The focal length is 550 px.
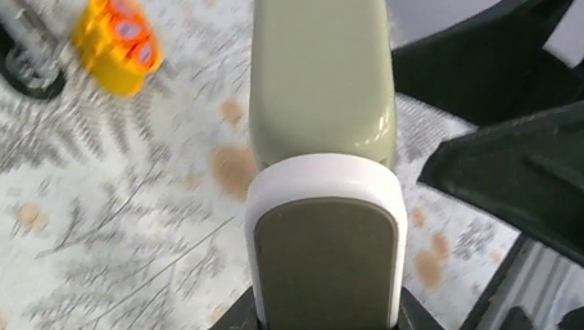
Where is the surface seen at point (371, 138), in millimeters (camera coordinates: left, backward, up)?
(-15, -102, 5)

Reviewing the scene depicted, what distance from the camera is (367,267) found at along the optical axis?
0.345ft

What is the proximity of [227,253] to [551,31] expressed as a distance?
0.248 metres

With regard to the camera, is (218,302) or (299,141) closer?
(299,141)

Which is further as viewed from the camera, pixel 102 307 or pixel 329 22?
pixel 102 307

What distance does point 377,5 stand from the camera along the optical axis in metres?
0.117

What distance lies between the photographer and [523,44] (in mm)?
264

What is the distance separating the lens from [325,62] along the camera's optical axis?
0.108m

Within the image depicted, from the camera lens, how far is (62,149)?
1.157 feet

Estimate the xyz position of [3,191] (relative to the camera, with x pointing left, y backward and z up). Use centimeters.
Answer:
(15.8, -31.9, -1.6)

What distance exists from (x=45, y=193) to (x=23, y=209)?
1.6 cm

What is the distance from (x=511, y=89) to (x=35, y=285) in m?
0.272

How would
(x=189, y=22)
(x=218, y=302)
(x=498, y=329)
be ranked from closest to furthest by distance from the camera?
(x=218, y=302) → (x=189, y=22) → (x=498, y=329)

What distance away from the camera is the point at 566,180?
0.181 m

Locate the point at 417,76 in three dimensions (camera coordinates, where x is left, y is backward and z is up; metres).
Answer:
(-0.061, -0.266, 0.042)

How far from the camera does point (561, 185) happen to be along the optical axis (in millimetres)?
183

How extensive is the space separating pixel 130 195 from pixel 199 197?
5.1 cm

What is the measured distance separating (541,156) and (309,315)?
10.9cm

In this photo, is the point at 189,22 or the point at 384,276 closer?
the point at 384,276

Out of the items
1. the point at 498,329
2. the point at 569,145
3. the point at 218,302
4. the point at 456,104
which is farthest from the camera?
the point at 498,329

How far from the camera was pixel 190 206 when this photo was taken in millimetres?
391

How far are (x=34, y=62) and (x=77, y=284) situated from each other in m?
0.135

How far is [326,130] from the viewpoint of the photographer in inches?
3.99
